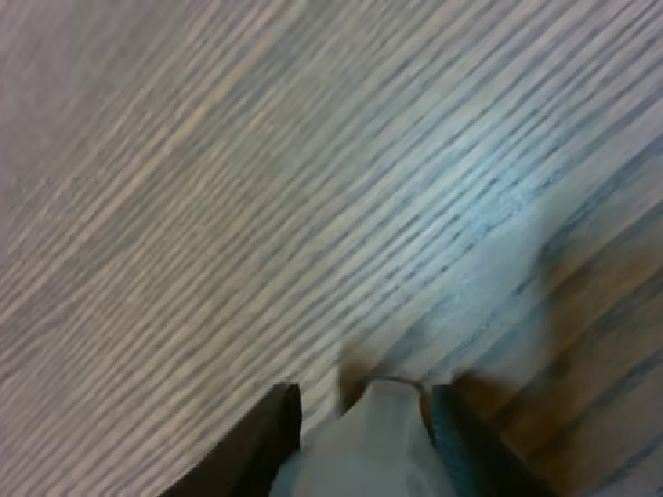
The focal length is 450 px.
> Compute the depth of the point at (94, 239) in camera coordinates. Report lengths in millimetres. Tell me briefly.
The range from the camera to the point at (94, 239) is 167 millimetres.
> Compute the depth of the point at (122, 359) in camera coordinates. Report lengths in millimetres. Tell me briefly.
The range from the camera to the point at (122, 359) is 158 millimetres.
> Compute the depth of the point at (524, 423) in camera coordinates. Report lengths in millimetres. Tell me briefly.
The range from the camera to the point at (524, 423) is 100 millimetres.
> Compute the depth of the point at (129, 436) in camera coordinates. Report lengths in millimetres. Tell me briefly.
The range from the camera to the point at (129, 436) is 155 millimetres.
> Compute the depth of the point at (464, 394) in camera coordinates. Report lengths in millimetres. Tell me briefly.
The range from the camera to the point at (464, 394) is 106 millimetres.
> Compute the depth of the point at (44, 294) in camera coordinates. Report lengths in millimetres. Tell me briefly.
The range from the camera to the point at (44, 294) is 178 millimetres.
